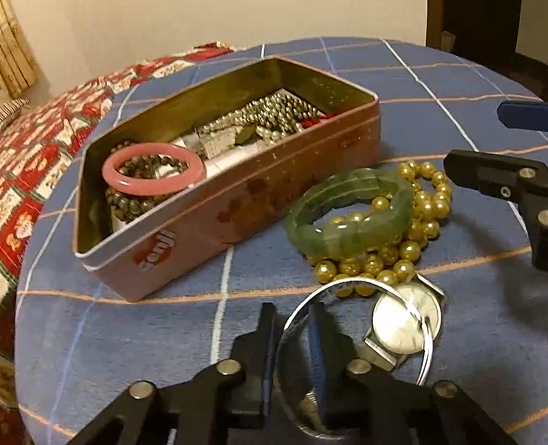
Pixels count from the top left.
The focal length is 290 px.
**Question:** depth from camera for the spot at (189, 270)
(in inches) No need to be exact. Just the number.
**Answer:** 6

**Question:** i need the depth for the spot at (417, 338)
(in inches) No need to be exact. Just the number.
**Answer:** 4

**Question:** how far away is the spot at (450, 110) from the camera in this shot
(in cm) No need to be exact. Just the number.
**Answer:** 22

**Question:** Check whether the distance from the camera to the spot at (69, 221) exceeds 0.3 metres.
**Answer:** no

